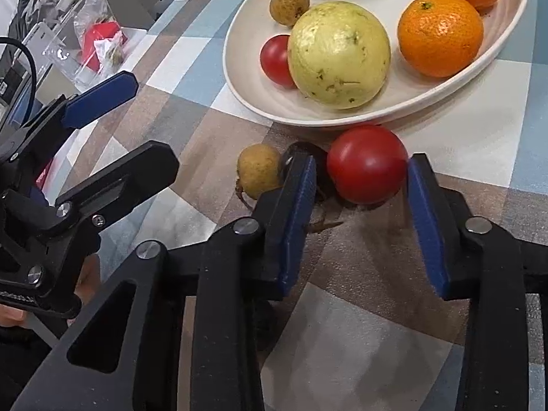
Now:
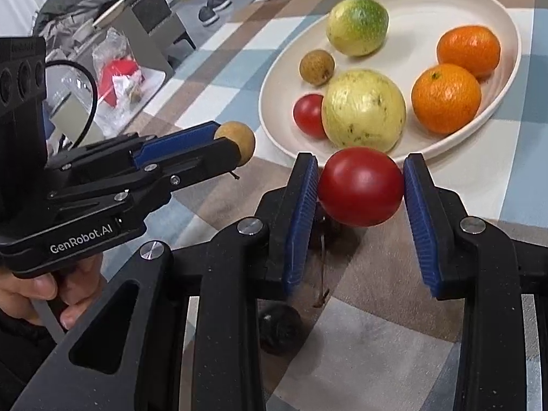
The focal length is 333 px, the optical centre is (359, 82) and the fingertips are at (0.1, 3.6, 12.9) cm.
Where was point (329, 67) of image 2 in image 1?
[303, 5]
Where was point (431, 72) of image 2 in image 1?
[421, 2]
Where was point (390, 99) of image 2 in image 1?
[370, 36]
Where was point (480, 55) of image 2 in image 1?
out of view
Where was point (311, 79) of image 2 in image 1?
[283, 19]
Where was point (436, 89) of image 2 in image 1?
[428, 22]
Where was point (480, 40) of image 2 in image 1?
out of view
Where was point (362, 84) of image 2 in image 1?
[333, 19]
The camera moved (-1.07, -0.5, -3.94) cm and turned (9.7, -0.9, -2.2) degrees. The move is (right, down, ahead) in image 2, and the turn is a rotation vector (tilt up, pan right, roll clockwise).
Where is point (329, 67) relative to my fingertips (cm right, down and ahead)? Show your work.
Same point in image 1: (303, 5)
Lens distortion: too large to triangulate
Depth ≈ 28.7 cm
Right of the camera = (x - centre x) · depth / focal length = (329 - 359) · 28.7 / 333 = -2.6 cm
Down from the camera = (y - centre y) · depth / focal length = (67 - 82) · 28.7 / 333 = -1.3 cm
From the fingertips = (right, down, depth) - fingertips = (-2.6, -1.3, 28.7) - (0.1, 3.6, 12.9) = (-2.7, -4.9, 15.8) cm
Between the fingers? no
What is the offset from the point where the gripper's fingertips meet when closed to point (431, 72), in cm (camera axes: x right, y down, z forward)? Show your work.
Same point in image 1: (421, 2)
Lens distortion: too large to triangulate
Depth ≈ 20.6 cm
Right of the camera = (x - centre x) · depth / focal length = (431 - 359) · 20.6 / 333 = 4.5 cm
Down from the camera = (y - centre y) · depth / focal length = (72 - 82) · 20.6 / 333 = -0.6 cm
From the fingertips = (right, down, depth) - fingertips = (4.5, -0.6, 20.6) - (0.1, 3.6, 12.9) = (4.4, -4.2, 7.7) cm
Between the fingers? no
